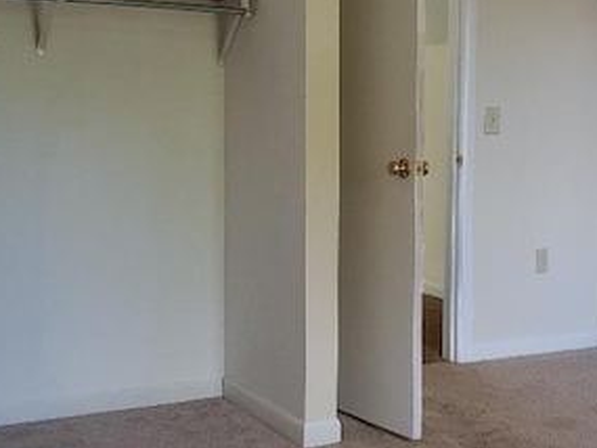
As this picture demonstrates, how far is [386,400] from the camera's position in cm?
327

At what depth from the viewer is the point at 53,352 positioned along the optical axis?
348 cm

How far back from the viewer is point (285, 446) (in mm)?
3143

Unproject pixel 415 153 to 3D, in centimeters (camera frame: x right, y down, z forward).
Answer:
(36, -21, 304)

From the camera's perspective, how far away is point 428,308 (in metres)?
5.37

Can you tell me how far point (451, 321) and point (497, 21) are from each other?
4.27ft

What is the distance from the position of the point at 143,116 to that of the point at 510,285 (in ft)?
5.92

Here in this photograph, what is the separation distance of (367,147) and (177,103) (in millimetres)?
746

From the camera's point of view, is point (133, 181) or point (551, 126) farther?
point (551, 126)

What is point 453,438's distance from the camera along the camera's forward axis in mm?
3202

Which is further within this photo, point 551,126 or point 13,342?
point 551,126

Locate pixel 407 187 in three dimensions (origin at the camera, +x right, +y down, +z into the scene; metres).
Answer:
(0.34, -0.11, 3.10)

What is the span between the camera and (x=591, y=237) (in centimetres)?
454

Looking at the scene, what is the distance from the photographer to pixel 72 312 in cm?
350

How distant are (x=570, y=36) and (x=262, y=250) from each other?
193 cm

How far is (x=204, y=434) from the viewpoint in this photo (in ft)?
10.8

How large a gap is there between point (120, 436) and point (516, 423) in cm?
131

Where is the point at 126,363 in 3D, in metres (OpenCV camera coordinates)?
(-0.60, 0.49, 3.60)

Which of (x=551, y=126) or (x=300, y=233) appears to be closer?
(x=300, y=233)

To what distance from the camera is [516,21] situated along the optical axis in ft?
14.1

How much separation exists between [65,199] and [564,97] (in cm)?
225
